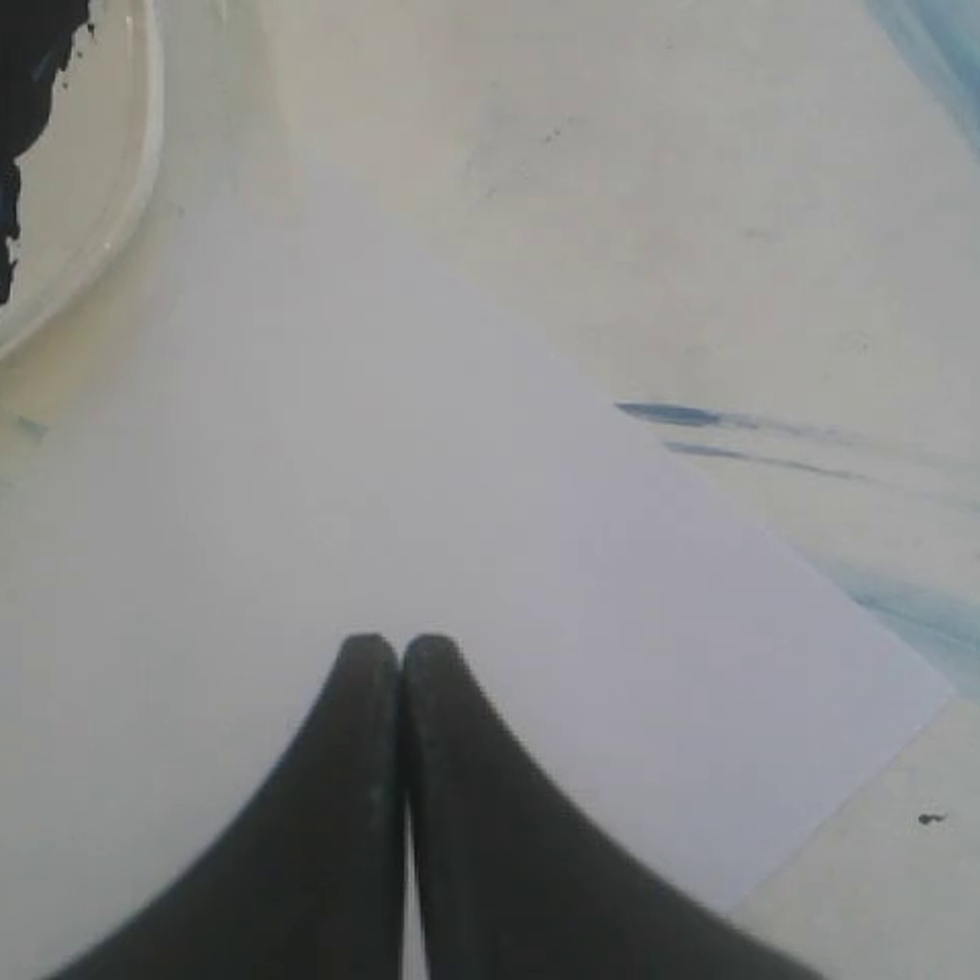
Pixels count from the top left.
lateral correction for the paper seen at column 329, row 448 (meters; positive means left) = 0.012
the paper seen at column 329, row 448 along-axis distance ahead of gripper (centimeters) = 12.0
